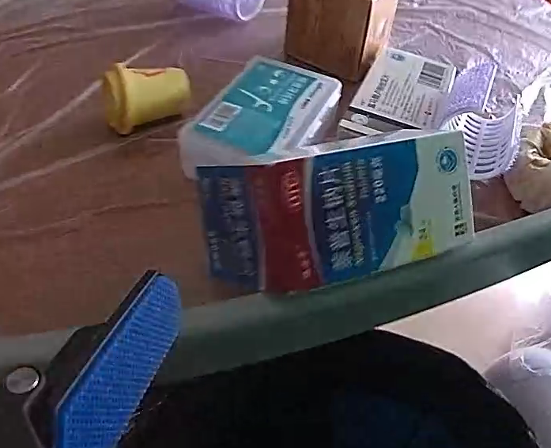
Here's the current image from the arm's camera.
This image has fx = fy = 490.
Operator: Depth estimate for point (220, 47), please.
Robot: approx. 302 mm
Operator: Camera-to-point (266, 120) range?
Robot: approx. 225 mm
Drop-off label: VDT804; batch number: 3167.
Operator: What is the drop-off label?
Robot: The drop-off label is VDT804.
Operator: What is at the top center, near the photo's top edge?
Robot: A brown box.
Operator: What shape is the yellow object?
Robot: It is shaped like a small tapered cup.
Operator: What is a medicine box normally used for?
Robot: It is used to hold and protect medicine.
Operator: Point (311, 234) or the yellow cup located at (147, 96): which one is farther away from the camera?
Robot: the yellow cup located at (147, 96)
